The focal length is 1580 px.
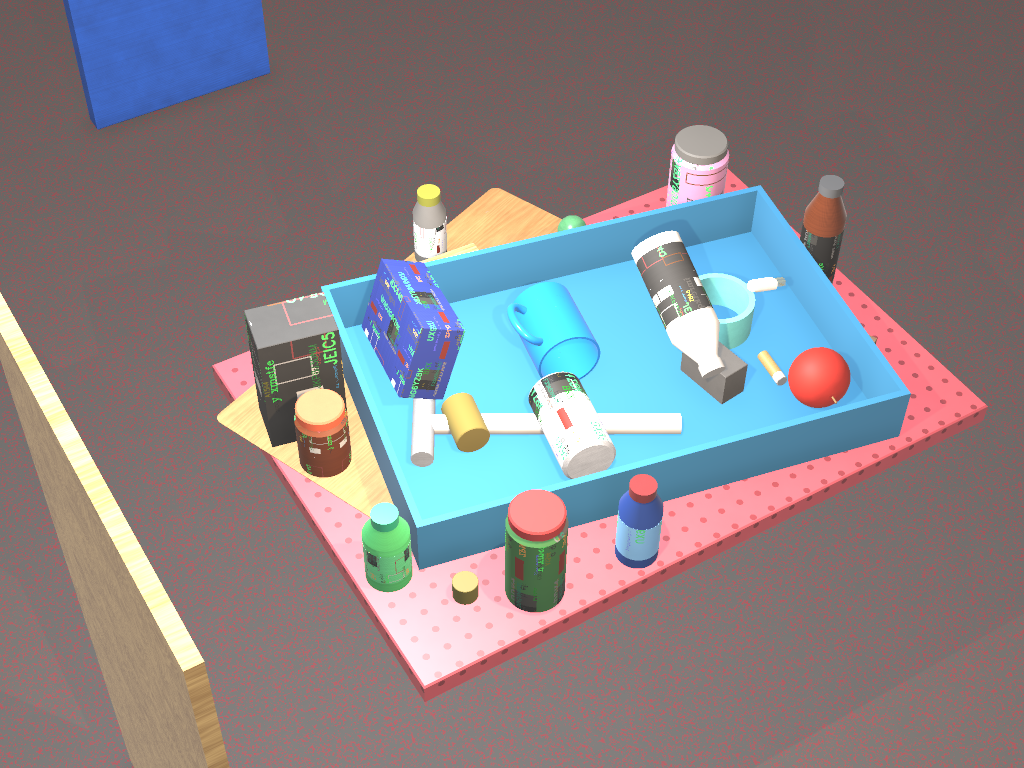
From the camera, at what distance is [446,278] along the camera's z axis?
2.00 m

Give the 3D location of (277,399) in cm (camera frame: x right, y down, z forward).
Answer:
(-26.9, 1.8, 181.6)

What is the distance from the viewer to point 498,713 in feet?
8.20

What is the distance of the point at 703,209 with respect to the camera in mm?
2077

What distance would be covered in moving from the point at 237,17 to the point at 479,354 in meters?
1.82

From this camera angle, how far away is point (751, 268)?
2088mm

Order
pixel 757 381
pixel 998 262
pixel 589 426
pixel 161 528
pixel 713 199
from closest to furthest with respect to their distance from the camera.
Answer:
pixel 589 426, pixel 757 381, pixel 713 199, pixel 161 528, pixel 998 262

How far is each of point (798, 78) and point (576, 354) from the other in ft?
6.33

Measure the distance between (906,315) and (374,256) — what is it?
107.5 centimetres

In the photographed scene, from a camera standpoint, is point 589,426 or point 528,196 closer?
point 589,426

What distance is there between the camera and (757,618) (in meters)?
2.63

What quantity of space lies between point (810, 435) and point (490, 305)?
1.498ft

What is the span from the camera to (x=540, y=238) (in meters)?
2.02

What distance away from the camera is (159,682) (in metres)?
1.60

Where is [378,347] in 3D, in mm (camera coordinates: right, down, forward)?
(-162, -44, 1920)

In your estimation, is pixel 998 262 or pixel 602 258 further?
pixel 998 262

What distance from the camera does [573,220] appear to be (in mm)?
2096

